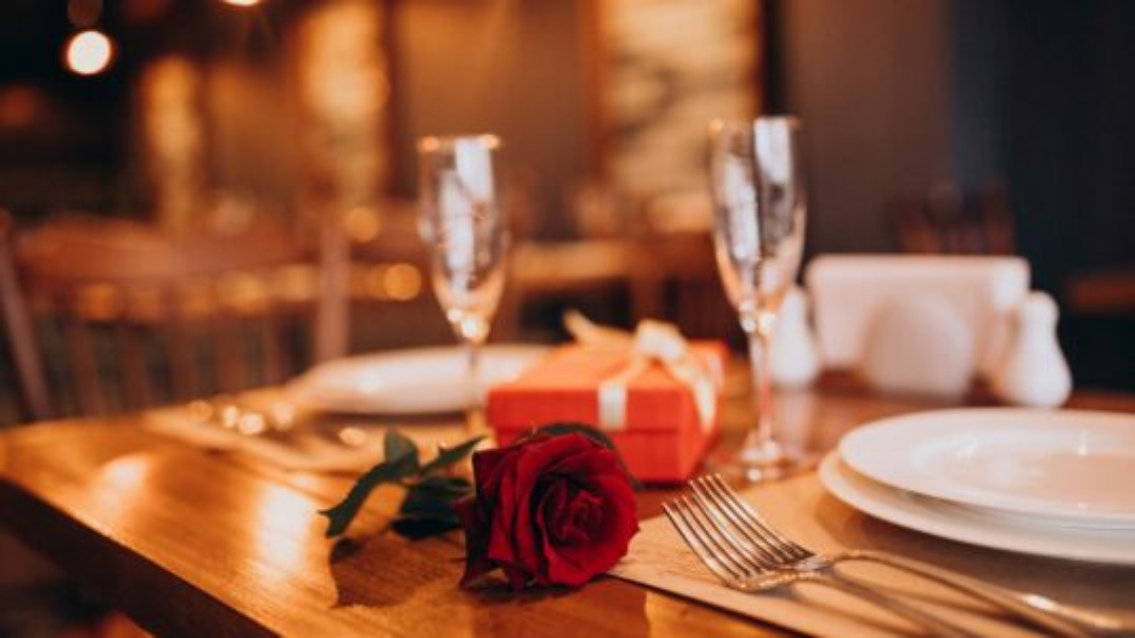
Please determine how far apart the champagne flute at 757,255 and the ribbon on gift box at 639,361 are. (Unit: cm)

Roughly 11.4 cm in a straight line.

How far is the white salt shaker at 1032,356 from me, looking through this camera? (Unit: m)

It's about 1.116 m away.

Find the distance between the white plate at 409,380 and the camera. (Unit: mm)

It's about 1256 mm away.

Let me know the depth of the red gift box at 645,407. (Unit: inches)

I'd say 37.6 in.

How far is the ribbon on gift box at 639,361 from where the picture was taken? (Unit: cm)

I'd say 103.6 cm.

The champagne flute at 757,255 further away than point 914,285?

Nope

